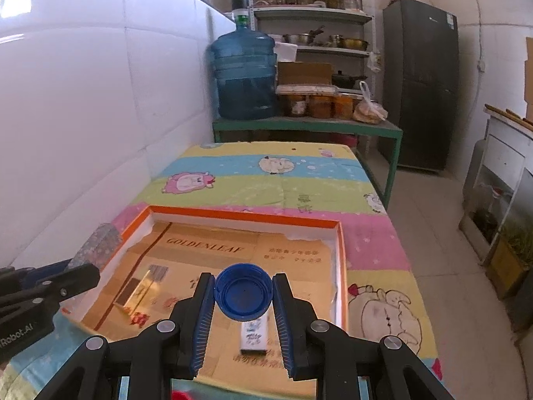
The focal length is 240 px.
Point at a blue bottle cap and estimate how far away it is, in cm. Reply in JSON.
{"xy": [244, 289], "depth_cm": 12.4}
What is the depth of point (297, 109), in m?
0.931
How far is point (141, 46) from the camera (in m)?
0.431
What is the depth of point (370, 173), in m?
1.631
